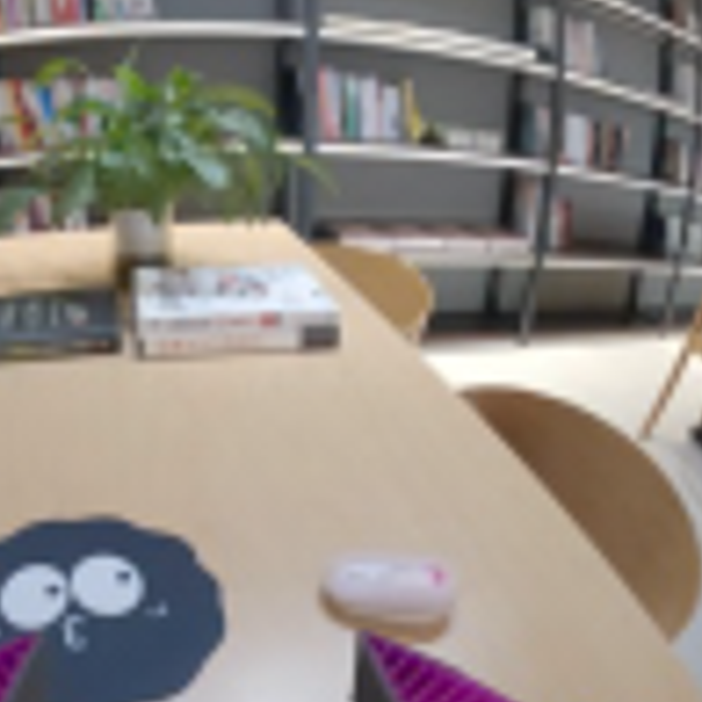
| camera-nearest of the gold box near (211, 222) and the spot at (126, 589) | not in the image |
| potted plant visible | Y |
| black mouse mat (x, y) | (68, 604) |
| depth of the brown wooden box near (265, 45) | no brown wooden box visible |
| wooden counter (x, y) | (213, 495) |
